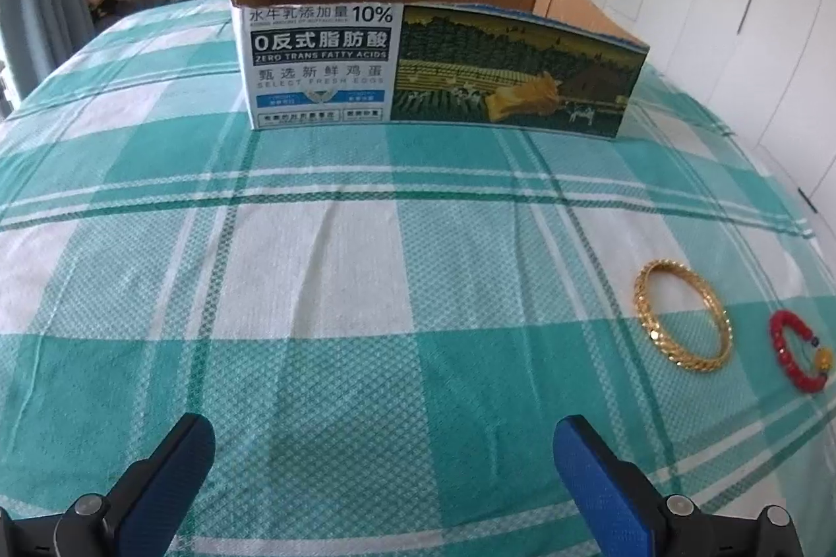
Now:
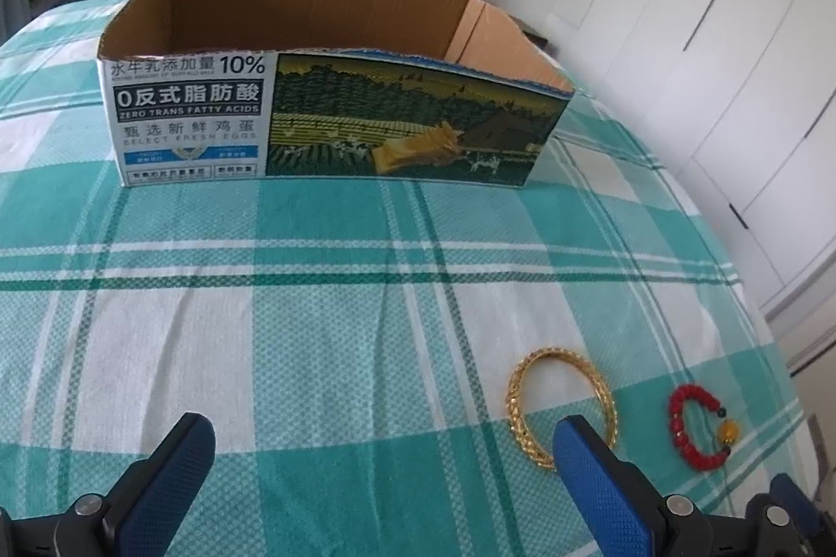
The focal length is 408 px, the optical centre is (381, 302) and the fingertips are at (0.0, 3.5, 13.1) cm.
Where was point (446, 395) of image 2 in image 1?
[583, 292]
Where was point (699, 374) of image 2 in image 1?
[791, 306]
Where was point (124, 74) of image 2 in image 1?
[262, 20]
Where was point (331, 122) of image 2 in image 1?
[450, 70]
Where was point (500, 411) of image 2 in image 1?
[631, 310]
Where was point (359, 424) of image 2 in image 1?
[511, 311]
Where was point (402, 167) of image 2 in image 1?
[511, 115]
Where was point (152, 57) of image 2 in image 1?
[289, 5]
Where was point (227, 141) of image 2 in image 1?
[356, 85]
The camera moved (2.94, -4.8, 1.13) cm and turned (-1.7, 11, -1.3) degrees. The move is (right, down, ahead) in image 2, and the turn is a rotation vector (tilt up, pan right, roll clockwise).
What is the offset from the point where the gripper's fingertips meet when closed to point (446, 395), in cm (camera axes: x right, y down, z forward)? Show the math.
Match in image 1: (583, 292)
Lens distortion: large, but it has little effect on this depth
Corrected for the turn = (583, 292) rotated by (1.7, -11, 1.3) degrees = (493, 284)
Disparity in y = 284 - 395 = -111 px
Pixels from centre = 284 - 302 = -18 px
Depth = (focal length * move down - pixels from centre * move ahead) / disparity = (408 * (-4.8) - (-18) * 1.13) / (-111) = (-1958.4 - (-20.34)) / (-111) = -1938.06 / (-111) = 17.5 cm
Right of the camera: about 2.9 cm
Down from the camera: about 4.1 cm
From the fingertips = (right, down, depth) - fingertips = (2.9, 4.1, 17.5) - (0.0, 3.5, 13.1) = (2.9, 0.6, 4.4) cm
Between the fingers? no
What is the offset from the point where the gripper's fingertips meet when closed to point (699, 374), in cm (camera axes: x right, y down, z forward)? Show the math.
Match in image 1: (791, 306)
Lens distortion: too large to triangulate
Estimated depth: about 22.5 cm
Right of the camera: about 23.0 cm
Down from the camera: about 5.2 cm
From the fingertips = (right, down, depth) - fingertips = (23.0, 5.2, 22.5) - (0.0, 3.5, 13.1) = (23.0, 1.7, 9.4) cm
Between the fingers? no
